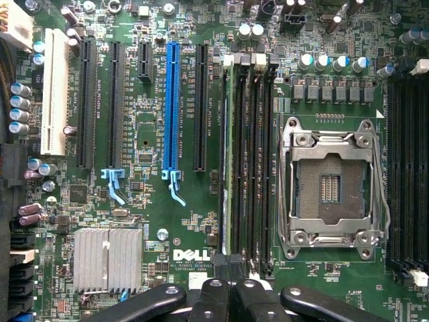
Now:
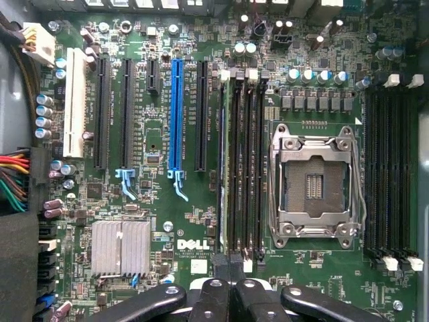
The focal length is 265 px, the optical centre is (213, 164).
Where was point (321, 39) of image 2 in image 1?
[338, 19]
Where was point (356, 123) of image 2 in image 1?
[378, 116]
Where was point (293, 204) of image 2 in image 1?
[306, 209]
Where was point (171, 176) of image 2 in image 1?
[165, 176]
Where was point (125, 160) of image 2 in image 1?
[113, 159]
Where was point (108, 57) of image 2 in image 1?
[94, 40]
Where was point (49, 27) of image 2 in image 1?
[26, 6]
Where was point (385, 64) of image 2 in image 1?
[410, 49]
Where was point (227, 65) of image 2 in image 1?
[230, 50]
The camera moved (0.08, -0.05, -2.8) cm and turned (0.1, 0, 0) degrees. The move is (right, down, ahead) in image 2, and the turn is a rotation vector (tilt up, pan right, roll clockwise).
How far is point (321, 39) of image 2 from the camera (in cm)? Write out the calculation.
Match in image 1: (338, 19)
Lens distortion: small
Without the rotation = (338, 19) rotated by (-0.1, 0, 0) degrees = (338, 20)
Disparity in y = 20 − 39 = -19 px
Pixels from centre = 20 − 164 = -144 px
Depth = (focal length × move down − pixels from centre × move ahead) / disparity = (265 × (-0.05) − (-144) × (-2.8)) / (-19) = (-13.25 − 403.2) / (-19) = -416.45 / (-19) = 21.9 cm
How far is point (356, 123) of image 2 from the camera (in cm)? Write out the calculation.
Match in image 1: (378, 116)
Lens distortion: small
Without the rotation = (378, 116) rotated by (-0.1, 0, 0) degrees = (378, 116)
Disparity in x = 378 − 356 = 22 px
Pixels from centre = 378 − 213 = 165 px
Depth = (focal length × move right − pixels from centre × move ahead) / disparity = (265 × 0.08 − 165 × (-2.8)) / 22 = (21.2 − (-462)) / 22 = 483.2 / 22 = 22.0 cm
